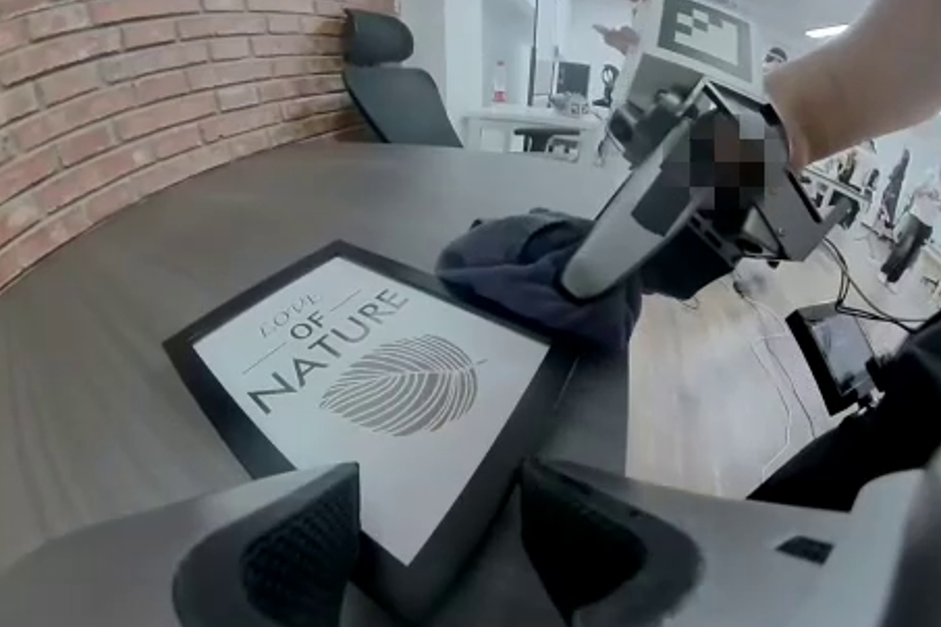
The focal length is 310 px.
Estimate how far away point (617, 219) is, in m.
0.131
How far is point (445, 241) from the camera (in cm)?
27.5
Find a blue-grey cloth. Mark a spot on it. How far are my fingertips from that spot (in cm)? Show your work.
Where the fingertips would meet: at (457, 457), depth ≈ 11.0 cm
Blue-grey cloth: at (509, 262), depth ≈ 16.9 cm
Ahead = object depth − fingertip depth = 16.9 − 11.0 = 5.9 cm
Right of the fingertips ≈ 3.3 cm
Down from the fingertips ≈ -8.1 cm
Straight-line distance = √(ahead² + right² + down²) = √(5.9² + 3.3² + (-8.1)²) = 10.6 cm
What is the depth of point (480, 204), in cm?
34.6
